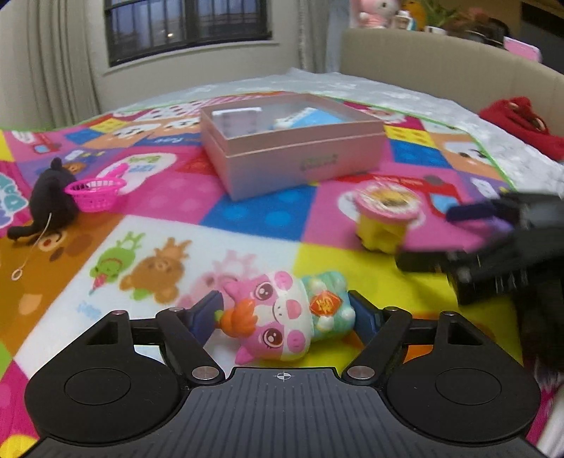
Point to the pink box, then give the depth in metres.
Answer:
(300, 155), 0.266 metres

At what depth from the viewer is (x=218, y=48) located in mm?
1714

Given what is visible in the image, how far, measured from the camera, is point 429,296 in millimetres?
165

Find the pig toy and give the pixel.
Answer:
(286, 317)

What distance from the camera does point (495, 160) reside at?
15.45 inches

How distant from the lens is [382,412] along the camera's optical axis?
4.5 cm

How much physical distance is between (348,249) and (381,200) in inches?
1.88

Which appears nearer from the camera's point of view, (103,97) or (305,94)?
(305,94)

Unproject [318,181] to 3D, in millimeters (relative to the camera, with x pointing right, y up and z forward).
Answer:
(39, 58, 297)

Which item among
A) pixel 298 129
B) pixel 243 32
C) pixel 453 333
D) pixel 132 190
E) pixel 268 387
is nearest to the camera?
pixel 268 387

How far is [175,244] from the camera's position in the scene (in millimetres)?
217

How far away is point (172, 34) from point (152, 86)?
0.48m

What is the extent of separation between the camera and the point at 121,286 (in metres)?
0.18

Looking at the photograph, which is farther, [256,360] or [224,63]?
[224,63]

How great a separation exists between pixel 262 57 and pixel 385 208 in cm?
231.5

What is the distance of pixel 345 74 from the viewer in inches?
56.33

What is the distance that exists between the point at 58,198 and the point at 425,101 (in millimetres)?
1082

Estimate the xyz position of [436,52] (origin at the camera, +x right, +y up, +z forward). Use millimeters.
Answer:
(717, 844, 866)

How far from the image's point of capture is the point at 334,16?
5.575 feet
